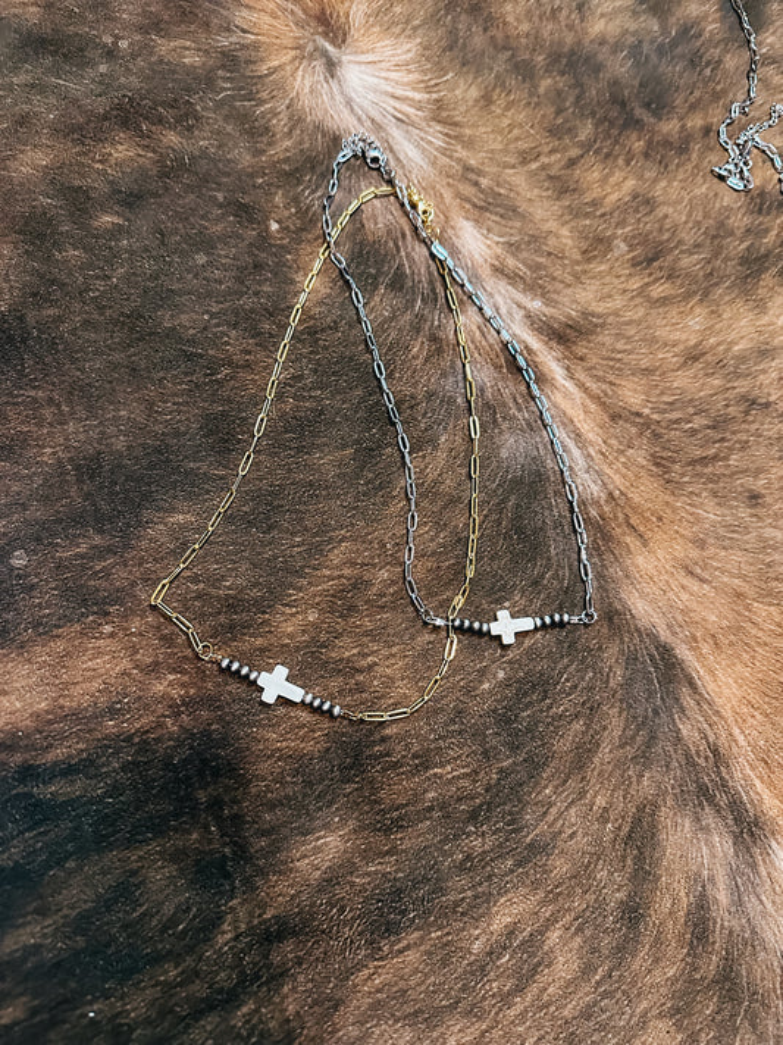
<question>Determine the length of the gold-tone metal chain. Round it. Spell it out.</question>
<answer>Eighteen centimetres.</answer>
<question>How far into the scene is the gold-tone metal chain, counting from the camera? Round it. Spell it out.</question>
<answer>Forty-two centimetres.</answer>
